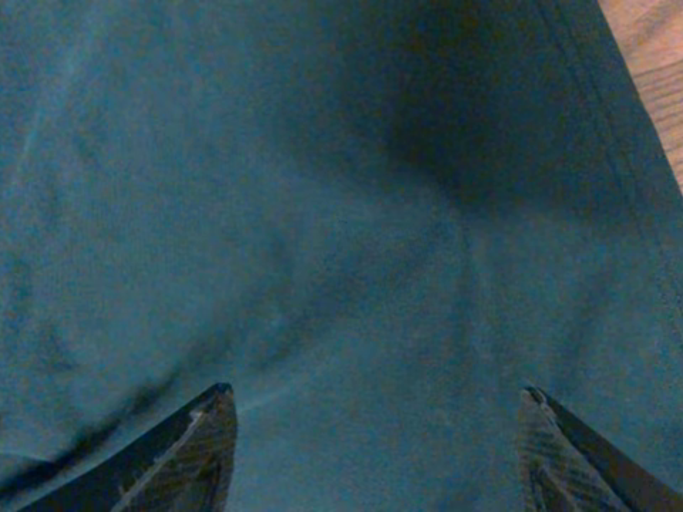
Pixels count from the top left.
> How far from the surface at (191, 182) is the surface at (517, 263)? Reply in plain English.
~13.9 centimeters
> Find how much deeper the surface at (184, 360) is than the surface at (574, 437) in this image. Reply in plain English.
Around 13.9 centimeters, I think.
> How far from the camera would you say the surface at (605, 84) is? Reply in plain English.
Around 16.5 centimeters.
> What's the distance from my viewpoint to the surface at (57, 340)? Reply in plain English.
Roughly 22.0 centimeters.
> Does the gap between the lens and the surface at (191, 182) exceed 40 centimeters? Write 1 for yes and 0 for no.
0
